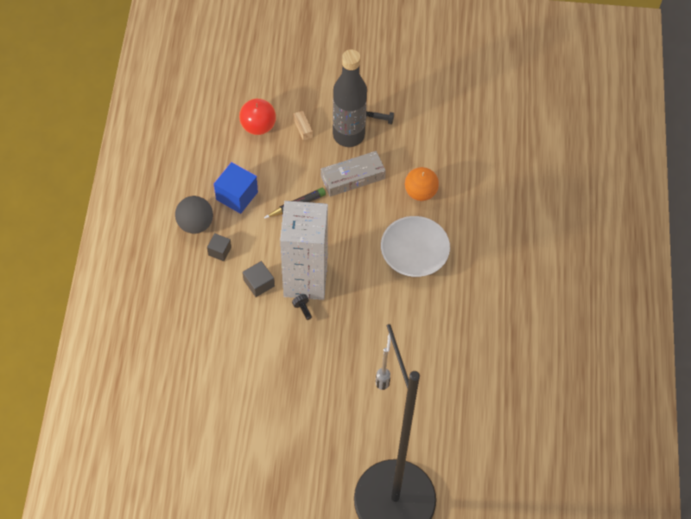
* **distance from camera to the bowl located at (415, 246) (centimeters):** 224
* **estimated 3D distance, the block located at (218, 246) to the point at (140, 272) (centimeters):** 14
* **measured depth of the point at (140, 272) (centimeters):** 221
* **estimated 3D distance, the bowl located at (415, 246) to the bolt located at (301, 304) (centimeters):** 23
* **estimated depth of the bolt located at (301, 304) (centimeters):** 216
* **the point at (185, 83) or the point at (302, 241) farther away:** point at (185, 83)
